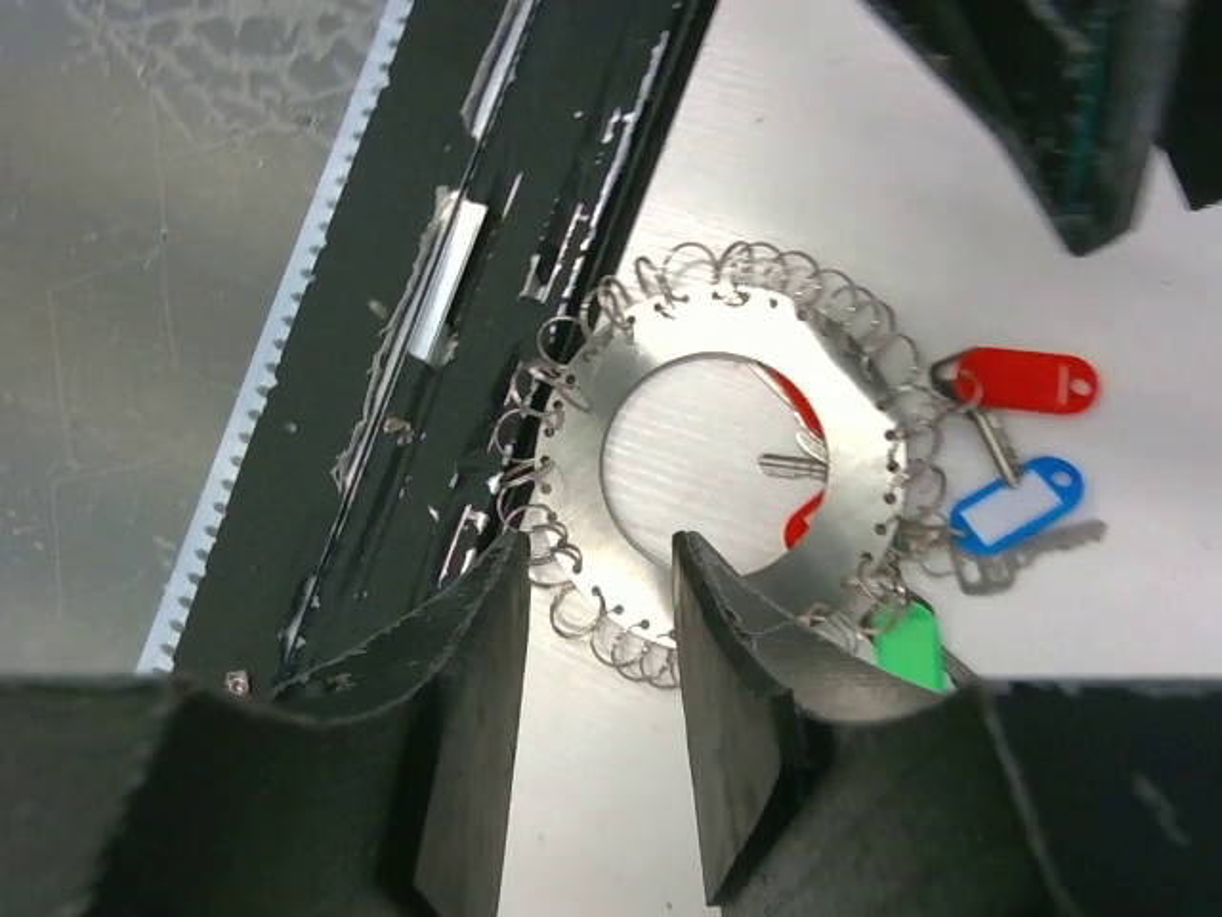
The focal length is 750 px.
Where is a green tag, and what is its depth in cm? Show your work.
Location: (905, 650)
Edge pixels: (877, 655), (940, 645)
Span in pixels = √((940 - 877)² + (655 - 645)²) = 64 px
True span ≈ 2.2 cm
Depth = focal length · true span / span in pixels = 750 · 2.2 / 64 = 25.8 cm
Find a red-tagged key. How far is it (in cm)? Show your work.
Location: (990, 377)
Edge pixels: (932, 372), (1099, 387)
Span in pixels = √((1099 - 932)² + (387 - 372)²) = 168 px
True span ≈ 5.8 cm
Depth = focal length · true span / span in pixels = 750 · 5.8 / 168 = 25.9 cm
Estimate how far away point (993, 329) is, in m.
0.273
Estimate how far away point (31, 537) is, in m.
0.339
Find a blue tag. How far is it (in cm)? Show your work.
Location: (990, 520)
Edge pixels: (956, 540), (1077, 471)
Span in pixels = √((1077 - 956)² + (540 - 471)²) = 139 px
True span ≈ 4.9 cm
Depth = focal length · true span / span in pixels = 750 · 4.9 / 139 = 26.4 cm
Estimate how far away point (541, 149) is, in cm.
31.0
